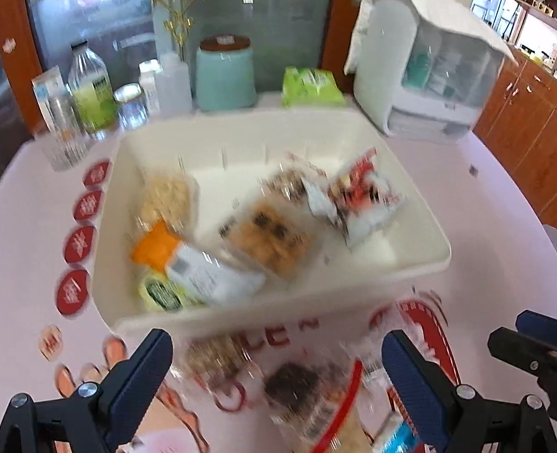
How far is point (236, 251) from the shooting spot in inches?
10.35

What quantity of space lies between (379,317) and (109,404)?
0.271m

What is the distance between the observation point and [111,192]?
0.241 m

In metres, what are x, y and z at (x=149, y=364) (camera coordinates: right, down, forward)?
(-0.046, 0.047, 0.081)

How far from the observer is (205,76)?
416 millimetres

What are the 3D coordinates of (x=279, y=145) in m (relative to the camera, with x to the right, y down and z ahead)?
(0.001, -0.112, 0.376)

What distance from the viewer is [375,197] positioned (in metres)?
0.291

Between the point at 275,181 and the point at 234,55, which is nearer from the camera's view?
the point at 275,181

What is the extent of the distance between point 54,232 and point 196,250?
246 mm

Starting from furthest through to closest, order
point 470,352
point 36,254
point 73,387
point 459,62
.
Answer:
point 459,62, point 36,254, point 470,352, point 73,387

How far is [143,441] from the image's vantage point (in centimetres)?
17.4

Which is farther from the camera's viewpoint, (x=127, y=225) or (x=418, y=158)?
(x=418, y=158)

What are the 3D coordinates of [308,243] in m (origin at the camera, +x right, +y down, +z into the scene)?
(0.030, 0.017, 0.275)

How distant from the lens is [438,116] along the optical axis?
1.387ft

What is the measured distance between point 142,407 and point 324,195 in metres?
0.266

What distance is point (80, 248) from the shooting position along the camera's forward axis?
0.289 metres

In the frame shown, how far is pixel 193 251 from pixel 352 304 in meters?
0.159

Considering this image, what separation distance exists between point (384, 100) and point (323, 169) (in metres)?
0.188

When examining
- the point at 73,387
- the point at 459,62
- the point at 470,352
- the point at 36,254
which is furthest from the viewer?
the point at 459,62

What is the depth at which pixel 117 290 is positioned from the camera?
21.6 centimetres

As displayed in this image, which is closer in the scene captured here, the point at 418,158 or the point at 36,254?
the point at 36,254

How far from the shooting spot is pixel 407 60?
0.347 meters

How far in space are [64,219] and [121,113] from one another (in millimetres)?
236
